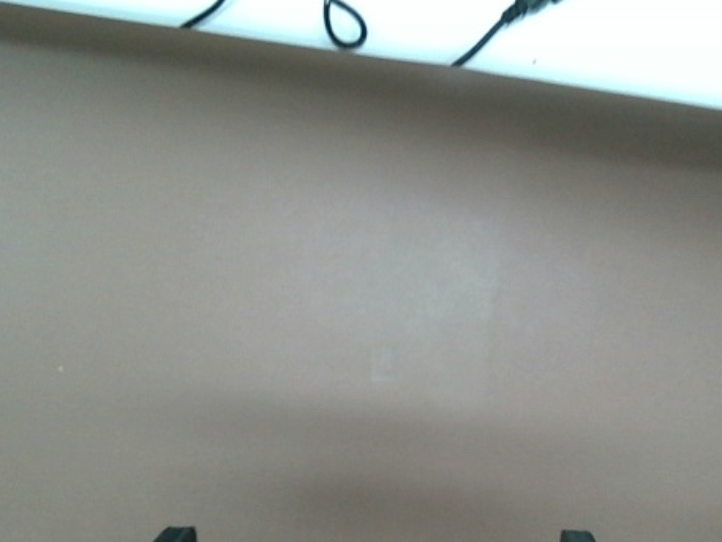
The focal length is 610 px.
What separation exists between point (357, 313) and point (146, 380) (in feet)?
0.668

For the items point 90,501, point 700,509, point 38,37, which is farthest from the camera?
point 38,37

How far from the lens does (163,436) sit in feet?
1.869

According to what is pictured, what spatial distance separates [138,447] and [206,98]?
1.079 feet

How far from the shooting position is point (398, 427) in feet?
1.814

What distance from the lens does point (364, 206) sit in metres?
0.574

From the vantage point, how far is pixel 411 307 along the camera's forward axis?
56.2cm

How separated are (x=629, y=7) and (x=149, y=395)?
0.576 meters

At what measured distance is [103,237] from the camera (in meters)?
0.591

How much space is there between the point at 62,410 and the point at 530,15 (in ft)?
1.863

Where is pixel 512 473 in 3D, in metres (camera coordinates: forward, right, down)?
(0.541, 0.139, 0.186)

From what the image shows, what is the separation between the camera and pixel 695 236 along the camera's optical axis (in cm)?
54.9

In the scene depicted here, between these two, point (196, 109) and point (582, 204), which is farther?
point (196, 109)

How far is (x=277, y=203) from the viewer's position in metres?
0.581

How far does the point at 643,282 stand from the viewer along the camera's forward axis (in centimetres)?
54.8

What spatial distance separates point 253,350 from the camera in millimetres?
570

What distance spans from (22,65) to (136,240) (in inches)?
7.78

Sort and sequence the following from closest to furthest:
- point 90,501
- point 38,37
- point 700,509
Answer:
point 700,509, point 90,501, point 38,37

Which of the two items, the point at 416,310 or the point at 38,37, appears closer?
the point at 416,310

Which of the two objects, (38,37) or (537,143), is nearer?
(537,143)

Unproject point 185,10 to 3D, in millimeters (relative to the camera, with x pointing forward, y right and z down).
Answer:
(605, -162, -243)

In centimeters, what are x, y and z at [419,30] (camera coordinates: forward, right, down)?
(58.5, 5.6, -22.4)

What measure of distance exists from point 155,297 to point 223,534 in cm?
22.6
